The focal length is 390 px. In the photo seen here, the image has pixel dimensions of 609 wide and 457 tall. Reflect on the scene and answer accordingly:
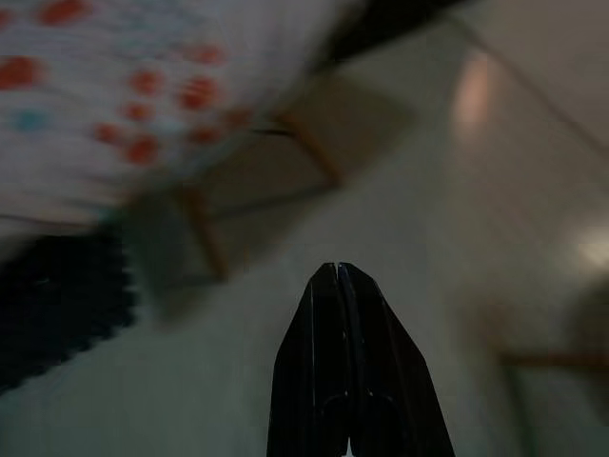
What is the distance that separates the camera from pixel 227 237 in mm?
911

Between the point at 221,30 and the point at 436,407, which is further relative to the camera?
the point at 221,30

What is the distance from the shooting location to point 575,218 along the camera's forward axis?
82.3cm

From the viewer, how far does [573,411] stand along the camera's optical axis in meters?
0.795

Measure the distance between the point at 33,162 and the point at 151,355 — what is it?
58.3 cm

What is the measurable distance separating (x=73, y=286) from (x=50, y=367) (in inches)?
7.34

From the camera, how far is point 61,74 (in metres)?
0.377

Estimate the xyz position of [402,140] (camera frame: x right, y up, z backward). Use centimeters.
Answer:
(24.0, 20.8, -96.0)

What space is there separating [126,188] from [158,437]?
0.592 metres

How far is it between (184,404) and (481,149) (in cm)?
86.6

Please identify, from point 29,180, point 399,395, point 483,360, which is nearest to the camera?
point 399,395

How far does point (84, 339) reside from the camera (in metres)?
0.858

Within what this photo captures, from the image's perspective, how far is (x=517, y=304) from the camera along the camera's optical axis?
0.807m

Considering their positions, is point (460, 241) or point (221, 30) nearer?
point (221, 30)

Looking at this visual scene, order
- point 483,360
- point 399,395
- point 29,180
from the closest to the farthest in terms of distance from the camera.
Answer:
point 399,395
point 29,180
point 483,360

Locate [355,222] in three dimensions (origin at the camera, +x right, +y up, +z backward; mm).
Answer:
(112, 4, -867)

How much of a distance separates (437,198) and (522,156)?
22.6 centimetres

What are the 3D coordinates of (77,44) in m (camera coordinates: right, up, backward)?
(-0.233, 0.184, -0.394)

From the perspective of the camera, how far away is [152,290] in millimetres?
892

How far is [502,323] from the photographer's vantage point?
0.805 m

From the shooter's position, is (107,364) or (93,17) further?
(107,364)

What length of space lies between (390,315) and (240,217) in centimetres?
86.2

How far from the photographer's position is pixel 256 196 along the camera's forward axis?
951mm
